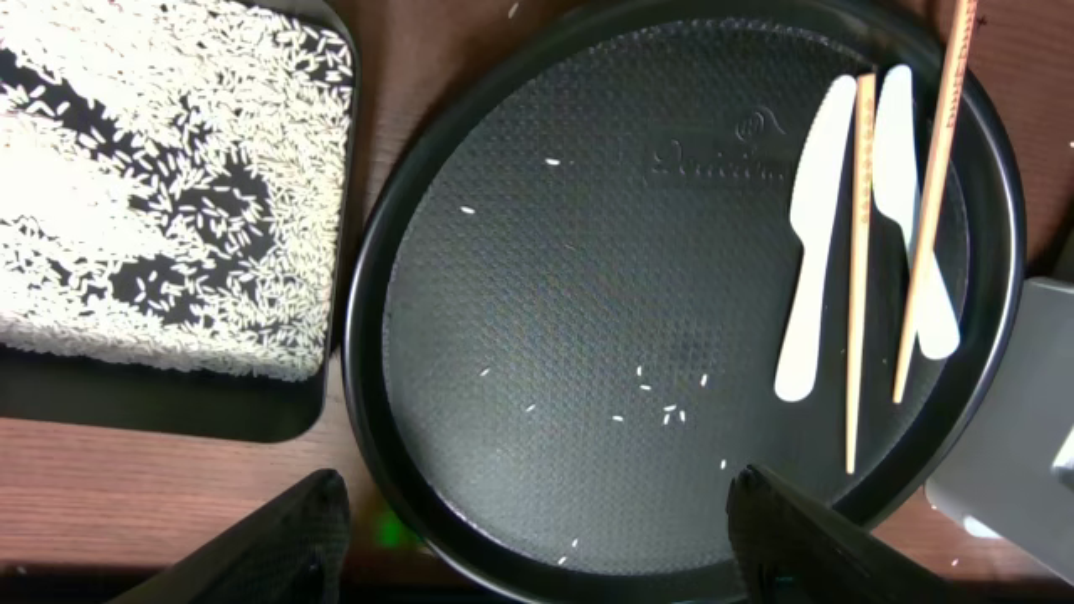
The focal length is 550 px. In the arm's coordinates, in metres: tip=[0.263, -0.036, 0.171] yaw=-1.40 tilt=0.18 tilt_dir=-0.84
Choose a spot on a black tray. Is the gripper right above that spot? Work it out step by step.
Black tray: at (57, 388)
Spot straight below the gripper: (481, 242)
Error right in the picture ≈ -0.191 m
Error up in the picture ≈ -0.057 m
Picture right, in the arm's axes = (cos(yaw), sin(yaw)) = (cos(-1.40), sin(-1.40)) = (0.170, -0.985)
Picture up, in the arm's axes = (-sin(yaw), cos(yaw)) = (0.985, 0.170)
Move = error right * picture right + error up * picture up = -0.191 * (0.170, -0.985) + (-0.057) * (0.985, 0.170) = (-0.089, 0.178) m
Goal = tip + move = (0.263, -0.036) + (-0.089, 0.178) = (0.174, 0.142) m
Length of the move = sqrt((-0.089)^2 + 0.178^2) = 0.199 m
Lined up (within 0.02 m)? 0.199 >= 0.02, so no
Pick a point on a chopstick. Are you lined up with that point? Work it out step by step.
Chopstick: at (957, 57)
Spot straight below the gripper: (481, 242)
Error right in the picture ≈ 0.209 m
Error up in the picture ≈ 0.085 m
Picture right, in the arm's axes = (cos(yaw), sin(yaw)) = (cos(-1.40), sin(-1.40)) = (0.170, -0.985)
Picture up, in the arm's axes = (-sin(yaw), cos(yaw)) = (0.985, 0.170)
Move = error right * picture right + error up * picture up = 0.209 * (0.170, -0.985) + 0.085 * (0.985, 0.170) = (0.119, -0.191) m
Goal = tip + move = (0.263, -0.036) + (0.119, -0.191) = (0.382, -0.227) m
Length of the move = sqrt(0.119^2 + (-0.191)^2) = 0.225 m
Lined up (within 0.02 m)? 0.225 >= 0.02, so no
